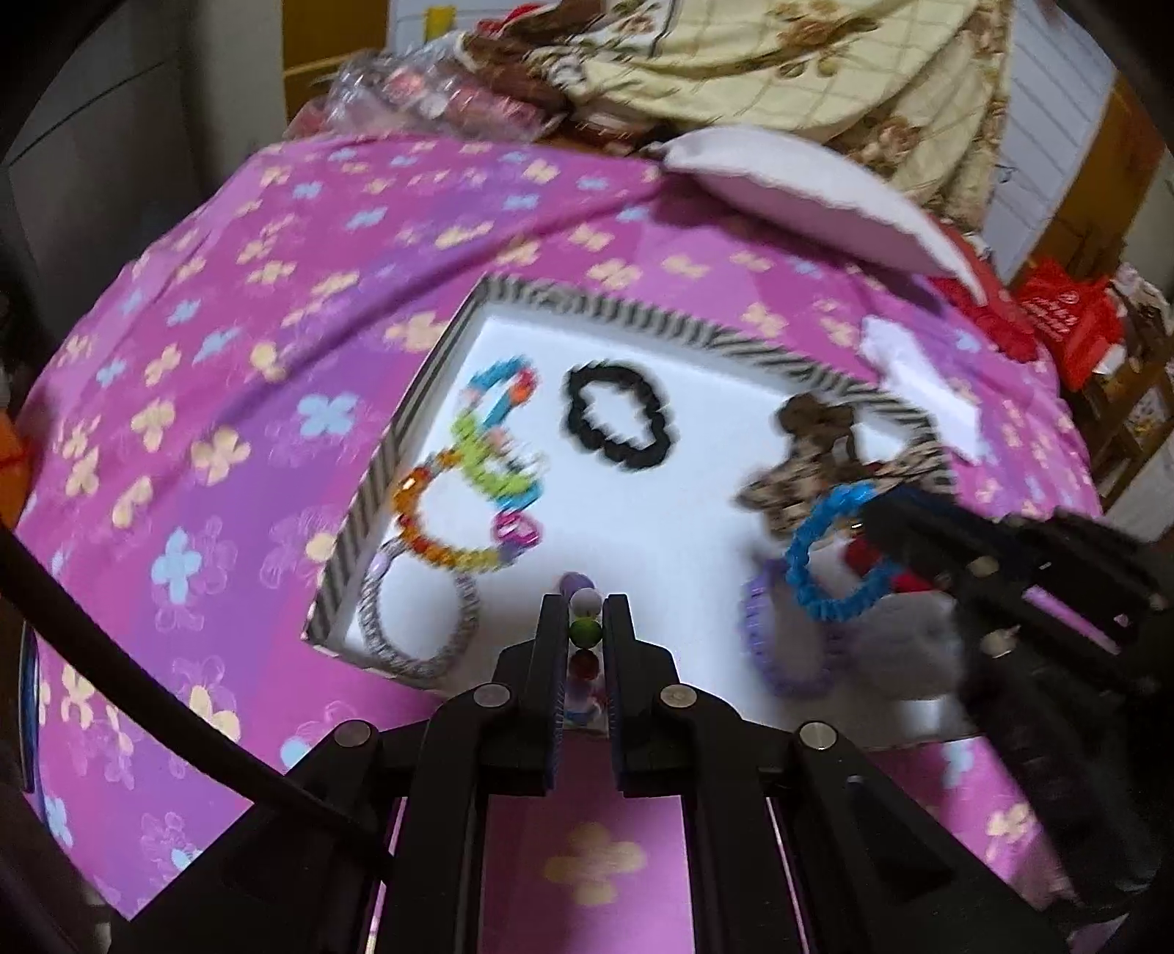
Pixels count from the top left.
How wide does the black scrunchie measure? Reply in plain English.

About 5.6 centimeters across.

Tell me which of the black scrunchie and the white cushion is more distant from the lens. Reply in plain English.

I'd go with the white cushion.

